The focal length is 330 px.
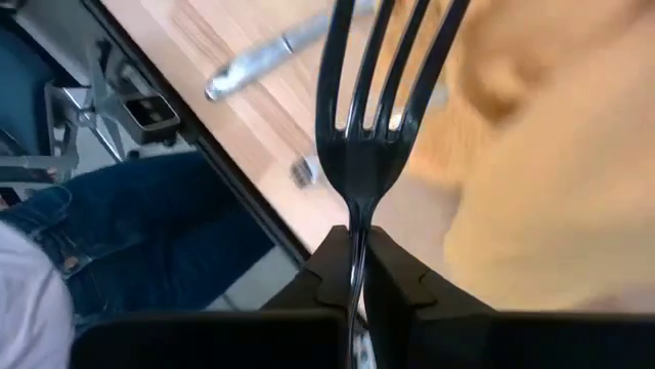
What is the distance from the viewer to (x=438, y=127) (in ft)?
0.648

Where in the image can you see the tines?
(363,105)

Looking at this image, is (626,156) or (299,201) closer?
(626,156)

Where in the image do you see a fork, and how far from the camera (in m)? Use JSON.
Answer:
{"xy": [362, 164], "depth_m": 0.101}

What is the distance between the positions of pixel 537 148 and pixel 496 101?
34mm

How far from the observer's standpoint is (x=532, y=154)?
17.5cm

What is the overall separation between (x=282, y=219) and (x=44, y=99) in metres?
1.467

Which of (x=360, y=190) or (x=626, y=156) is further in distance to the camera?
(x=626, y=156)

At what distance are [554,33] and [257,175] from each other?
26.9 centimetres

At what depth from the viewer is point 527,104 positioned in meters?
0.164

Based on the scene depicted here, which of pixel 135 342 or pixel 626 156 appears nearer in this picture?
pixel 135 342

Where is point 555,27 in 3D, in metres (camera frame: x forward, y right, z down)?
(0.136, 0.095, -0.064)

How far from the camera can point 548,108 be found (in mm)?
159

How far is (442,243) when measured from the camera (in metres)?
0.258

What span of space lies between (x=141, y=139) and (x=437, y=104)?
11.11 inches

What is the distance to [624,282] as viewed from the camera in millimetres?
193

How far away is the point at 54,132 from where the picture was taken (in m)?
1.444

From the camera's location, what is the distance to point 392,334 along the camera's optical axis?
0.071m

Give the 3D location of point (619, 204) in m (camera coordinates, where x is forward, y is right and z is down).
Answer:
(0.172, 0.153, 0.011)
